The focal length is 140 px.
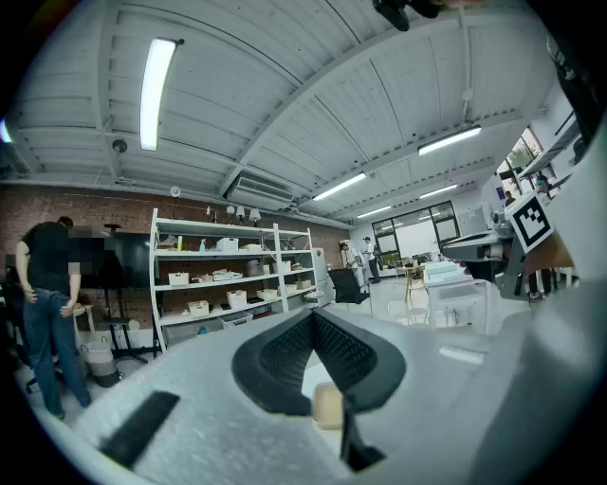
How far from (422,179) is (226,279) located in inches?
203.37

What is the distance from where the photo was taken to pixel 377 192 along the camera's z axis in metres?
3.899

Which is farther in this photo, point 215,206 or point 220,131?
point 215,206

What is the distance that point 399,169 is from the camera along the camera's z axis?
2777 mm

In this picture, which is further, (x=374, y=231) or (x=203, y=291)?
(x=374, y=231)

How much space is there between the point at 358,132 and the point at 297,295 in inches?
138.91

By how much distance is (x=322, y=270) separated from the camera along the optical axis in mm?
3545

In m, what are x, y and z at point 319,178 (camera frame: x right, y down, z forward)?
(0.269, -1.284, 2.953)

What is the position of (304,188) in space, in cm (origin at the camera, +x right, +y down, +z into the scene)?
(-4.1, -112.5, 318.7)

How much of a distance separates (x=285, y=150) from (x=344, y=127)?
95.2 cm

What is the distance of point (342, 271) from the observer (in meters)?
2.165

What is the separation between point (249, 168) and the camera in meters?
2.043

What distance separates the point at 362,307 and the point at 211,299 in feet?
9.717

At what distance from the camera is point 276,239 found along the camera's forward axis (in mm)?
2667

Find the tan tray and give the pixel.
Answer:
(328,405)

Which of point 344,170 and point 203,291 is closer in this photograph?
point 203,291

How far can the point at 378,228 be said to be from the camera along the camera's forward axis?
5799 mm

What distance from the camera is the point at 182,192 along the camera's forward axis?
1967 mm
